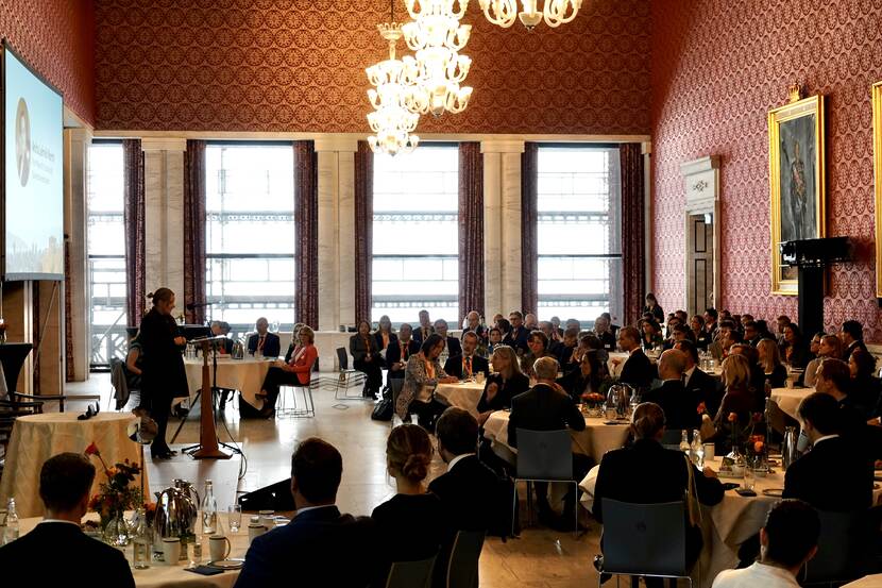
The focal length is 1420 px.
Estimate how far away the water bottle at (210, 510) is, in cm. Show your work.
Edge pixels: (208, 479), (209, 534)
True size: about 24.4 cm
Apparent size = sqrt((209 - 208)^2 + (534 - 479)^2) = 55 px
Distance = focal length * true size / apparent size = 1420 * 24.4 / 55 = 630.0 cm
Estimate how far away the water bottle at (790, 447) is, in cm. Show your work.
Edge pixels: (792, 426), (786, 468)
True size: about 25.0 cm
Apparent size = sqrt((792 - 786)^2 + (468 - 426)^2) = 42 px
Distance = focal length * true size / apparent size = 1420 * 25.0 / 42 = 845.2 cm
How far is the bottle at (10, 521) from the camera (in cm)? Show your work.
Edge pixels: (13, 498), (5, 544)
True size: about 20.1 cm
Apparent size = sqrt((13 - 5)^2 + (544 - 498)^2) = 47 px
Distance = focal length * true size / apparent size = 1420 * 20.1 / 47 = 607.3 cm
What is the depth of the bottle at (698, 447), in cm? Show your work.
Edge pixels: (697, 429), (697, 469)
True size: about 22.8 cm
Apparent size = 469 - 429 = 40 px
Distance = focal length * true size / apparent size = 1420 * 22.8 / 40 = 809.4 cm
